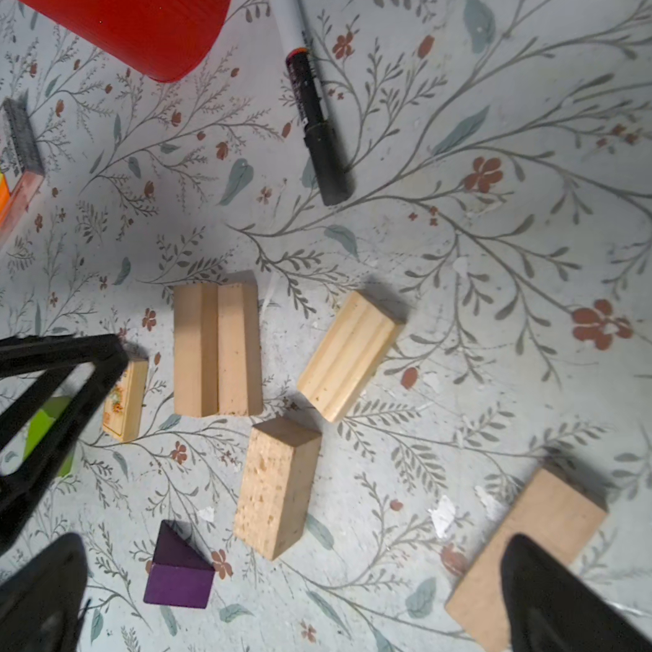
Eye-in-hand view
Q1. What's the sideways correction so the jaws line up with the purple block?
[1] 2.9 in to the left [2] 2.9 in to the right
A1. [1] 2.9 in to the left

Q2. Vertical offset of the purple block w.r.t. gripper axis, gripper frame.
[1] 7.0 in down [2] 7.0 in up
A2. [1] 7.0 in down

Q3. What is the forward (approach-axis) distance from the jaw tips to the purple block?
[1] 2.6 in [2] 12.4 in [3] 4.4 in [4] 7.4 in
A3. [3] 4.4 in

